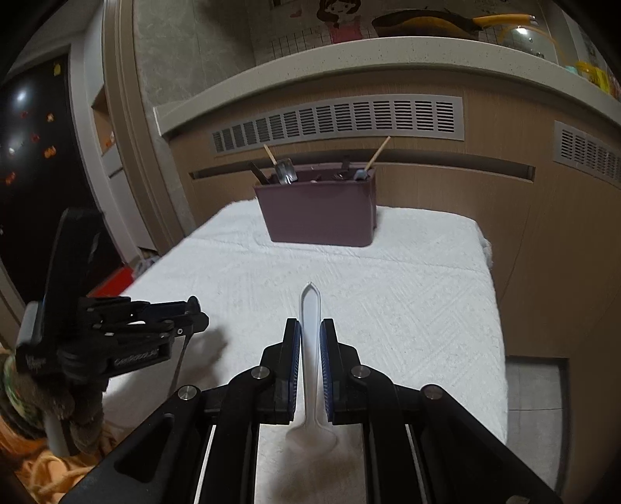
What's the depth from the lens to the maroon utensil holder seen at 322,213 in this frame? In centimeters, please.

About 34.3 cm

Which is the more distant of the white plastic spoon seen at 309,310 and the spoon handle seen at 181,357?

The spoon handle

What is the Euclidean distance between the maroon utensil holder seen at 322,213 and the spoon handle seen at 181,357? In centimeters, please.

About 27.1 cm

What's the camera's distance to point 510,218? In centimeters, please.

About 33.1 cm

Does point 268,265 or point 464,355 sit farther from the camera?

Point 268,265

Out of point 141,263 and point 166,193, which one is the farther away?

Point 141,263

